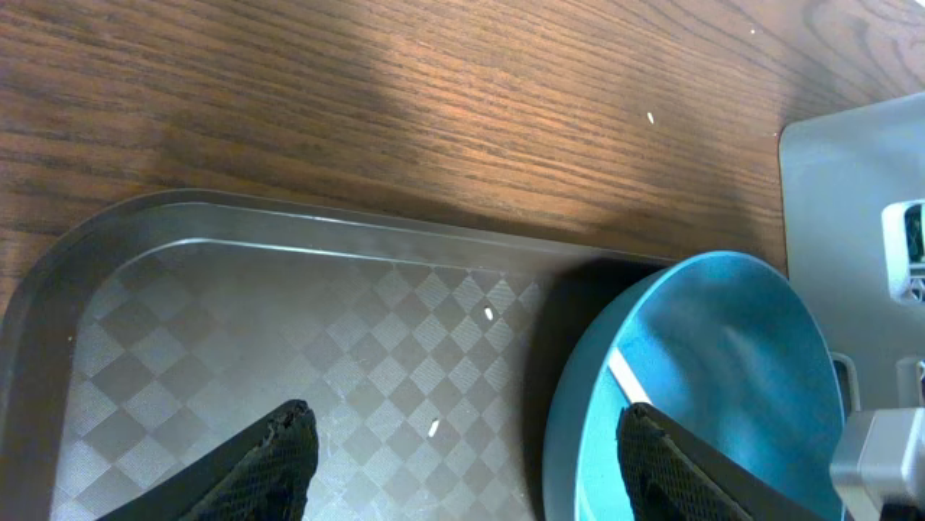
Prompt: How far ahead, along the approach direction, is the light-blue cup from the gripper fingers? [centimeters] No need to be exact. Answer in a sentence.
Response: To be level with the light-blue cup, the gripper must still advance 16 cm.

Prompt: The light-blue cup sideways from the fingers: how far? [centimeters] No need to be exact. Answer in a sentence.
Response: The side offset from the fingertips to the light-blue cup works out to 15 cm right.

